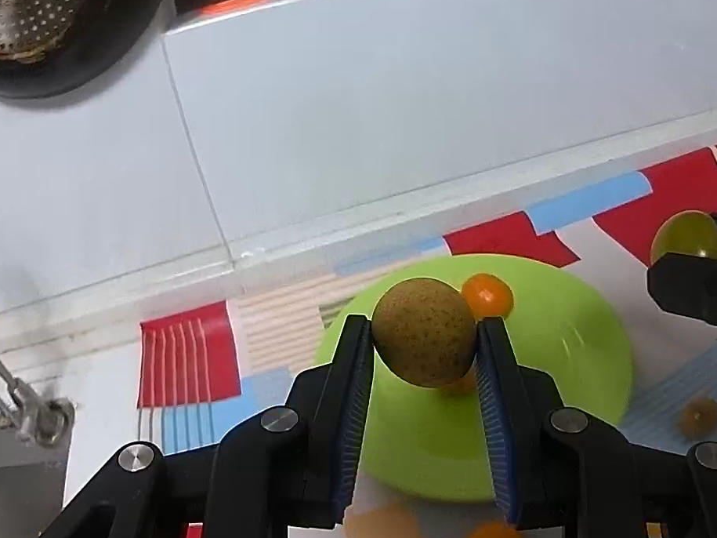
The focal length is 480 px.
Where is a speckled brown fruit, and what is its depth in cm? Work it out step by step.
Pixel: (423, 332)
Opposite edges: (423, 278), (423, 387)
Span in pixels = 387 - 278 = 109 px
Actual span ≈ 2.7 cm
Distance = focal length * actual span / span in pixels = 480 * 2.7 / 109 = 11.9 cm
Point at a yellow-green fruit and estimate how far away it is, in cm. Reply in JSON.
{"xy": [686, 234], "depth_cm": 13.6}
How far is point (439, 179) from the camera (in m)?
0.44
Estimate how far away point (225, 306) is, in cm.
38.7
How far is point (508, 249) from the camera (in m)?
0.43
